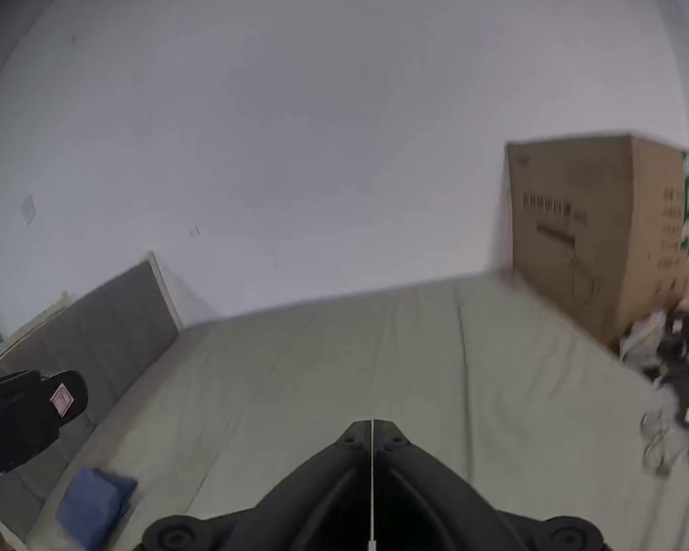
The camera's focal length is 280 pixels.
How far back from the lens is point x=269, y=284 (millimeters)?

The depth of point x=269, y=284 is 1117mm.

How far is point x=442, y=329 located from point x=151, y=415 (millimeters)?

The distance from point x=442, y=329 to point x=151, y=415 is 864mm.

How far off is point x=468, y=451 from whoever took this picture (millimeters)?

Point x=468, y=451 lies at roughly 372mm from the camera.

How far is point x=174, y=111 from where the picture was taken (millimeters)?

In this image, the depth of point x=174, y=111 is roughly 885mm.

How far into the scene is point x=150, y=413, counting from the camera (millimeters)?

The distance from the camera to point x=150, y=413 is 626mm.

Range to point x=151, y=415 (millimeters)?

The depth at point x=151, y=415 is 615mm.

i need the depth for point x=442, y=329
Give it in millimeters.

From the look of it, point x=442, y=329 is 730mm from the camera.

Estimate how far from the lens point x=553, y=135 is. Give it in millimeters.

The estimated depth of point x=553, y=135 from the camera is 833mm.

